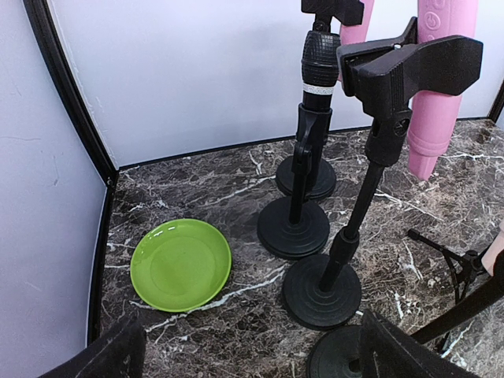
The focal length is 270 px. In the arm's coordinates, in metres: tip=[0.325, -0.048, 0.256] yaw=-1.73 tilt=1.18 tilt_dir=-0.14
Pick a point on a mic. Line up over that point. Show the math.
Mic: pixel (442, 17)
Spot straight below the gripper: (260, 377)
Offset right in the image ≈ 0.099 m
Offset up in the image ≈ 0.095 m
Image right, in the arm's axes = (cos(yaw), sin(yaw)) = (cos(-1.73), sin(-1.73)) = (-0.159, -0.987)
Image up, in the arm's axes = (-sin(yaw), cos(yaw)) = (0.987, -0.159)
Move = offset right · image right + offset up · image up = 0.099 · (-0.159, -0.987) + 0.095 · (0.987, -0.159) = (0.078, -0.113) m
Target = tip + move = (0.325, -0.048) + (0.078, -0.113) = (0.403, -0.161) m
Length of the move = √(0.078² + (-0.113)²) = 0.137 m
Lined up to begin with (within 0.02 m)? 0.137 ≥ 0.02, so no
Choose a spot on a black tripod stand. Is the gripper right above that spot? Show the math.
Black tripod stand: pixel (383, 72)
Spot straight below the gripper: (260, 377)
Offset right in the image ≈ 0.061 m
Offset up in the image ≈ 0.079 m
Image right, in the arm's axes = (cos(yaw), sin(yaw)) = (cos(-1.73), sin(-1.73)) = (-0.159, -0.987)
Image up, in the arm's axes = (-sin(yaw), cos(yaw)) = (0.987, -0.159)
Move = offset right · image right + offset up · image up = 0.061 · (-0.159, -0.987) + 0.079 · (0.987, -0.159) = (0.068, -0.073) m
Target = tip + move = (0.325, -0.048) + (0.068, -0.073) = (0.393, -0.121) m
Length of the move = √(0.068² + (-0.073)²) = 0.100 m
Lined up (within 0.02 m)? 0.100 ≥ 0.02, so no
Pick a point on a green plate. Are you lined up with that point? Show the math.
Green plate: pixel (181, 261)
Spot straight below the gripper: (260, 377)
Offset right in the image ≈ -0.111 m
Offset up in the image ≈ 0.162 m
Image right, in the arm's axes = (cos(yaw), sin(yaw)) = (cos(-1.73), sin(-1.73)) = (-0.159, -0.987)
Image up, in the arm's axes = (-sin(yaw), cos(yaw)) = (0.987, -0.159)
Move = offset right · image right + offset up · image up = -0.111 · (-0.159, -0.987) + 0.162 · (0.987, -0.159) = (0.178, 0.084) m
Target = tip + move = (0.325, -0.048) + (0.178, 0.084) = (0.503, 0.036) m
Length of the move = √(0.178² + 0.084²) = 0.197 m
Lined up (within 0.02 m)? 0.197 ≥ 0.02, so no
